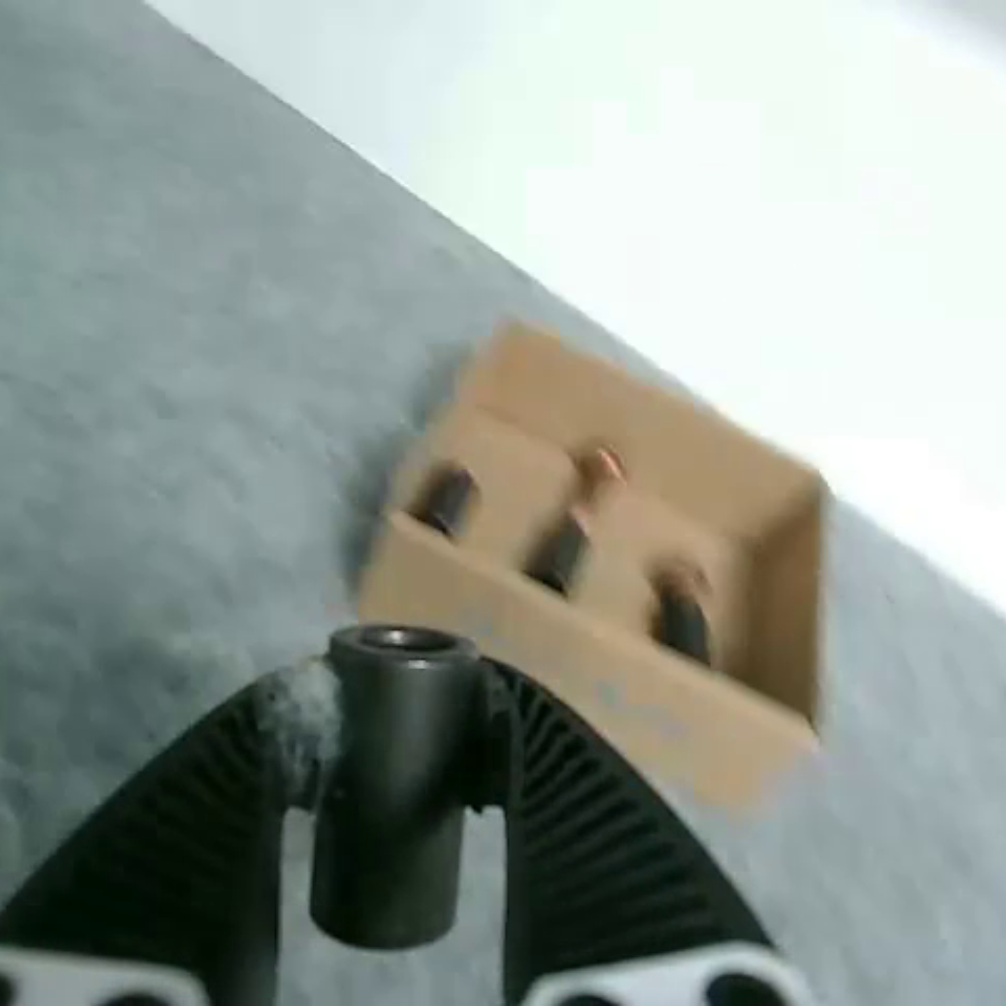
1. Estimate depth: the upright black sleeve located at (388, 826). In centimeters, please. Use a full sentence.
The range from the camera to the upright black sleeve located at (388, 826) is 10.9 cm.
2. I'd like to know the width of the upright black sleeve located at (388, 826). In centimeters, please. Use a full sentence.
From the image, the width of the upright black sleeve located at (388, 826) is estimated at 1.6 cm.
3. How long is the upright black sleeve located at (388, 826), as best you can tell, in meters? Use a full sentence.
Along its longest axis, the upright black sleeve located at (388, 826) measures 0.038 m.
